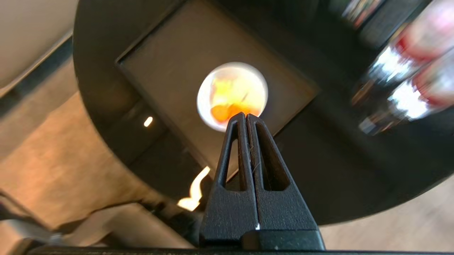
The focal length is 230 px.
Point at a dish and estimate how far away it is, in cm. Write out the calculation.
Pixel: (232, 86)
Edge pixels: (197, 110), (264, 79)
Size in pixels = √((264 − 197)² + (110 − 79)²) = 74 px
Real size ≈ 12.9 cm
Depth = focal length × real size ÷ size in pixels = 230 × 12.9 ÷ 74 = 40.1 cm
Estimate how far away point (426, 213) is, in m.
0.725
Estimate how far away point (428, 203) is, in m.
0.732
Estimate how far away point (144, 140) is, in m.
0.464
